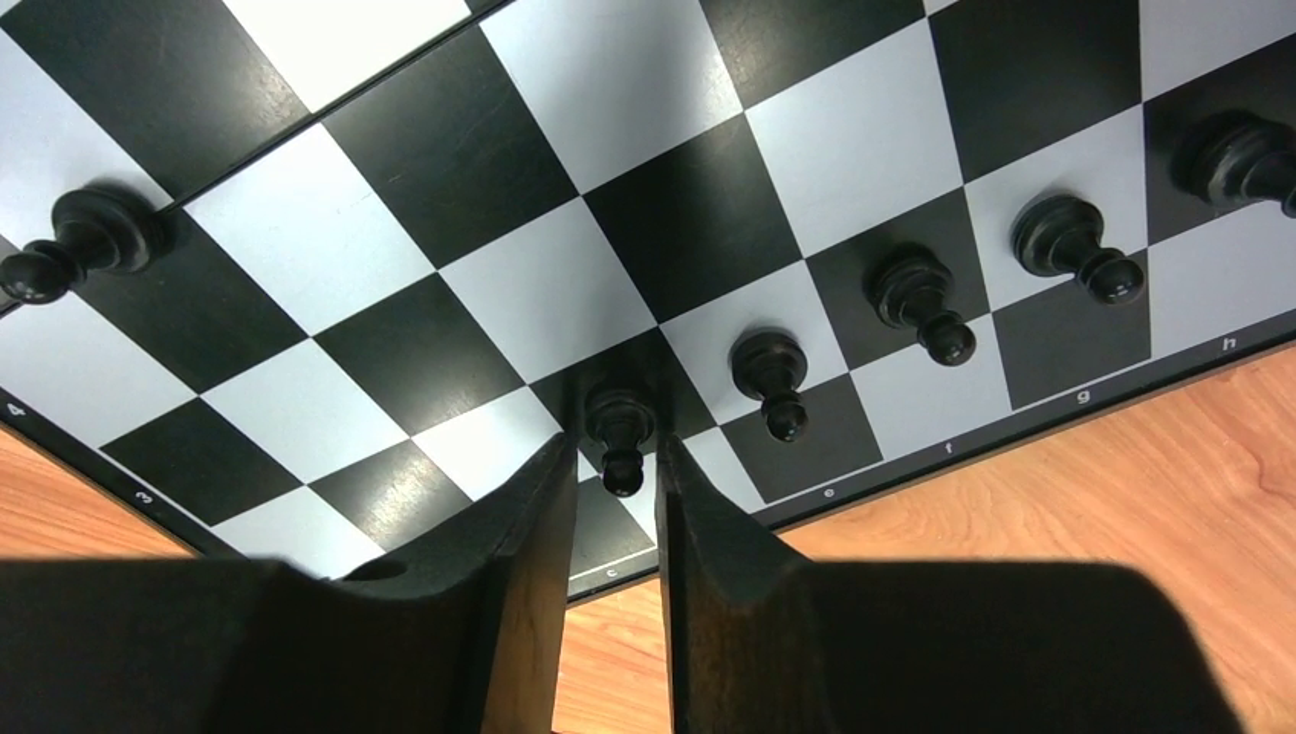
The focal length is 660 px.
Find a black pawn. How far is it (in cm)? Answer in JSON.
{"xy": [1059, 248], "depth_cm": 12.0}
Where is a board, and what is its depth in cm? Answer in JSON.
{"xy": [497, 198], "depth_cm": 11.7}
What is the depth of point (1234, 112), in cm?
11.6
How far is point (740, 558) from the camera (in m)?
0.08
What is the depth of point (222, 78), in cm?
10.3
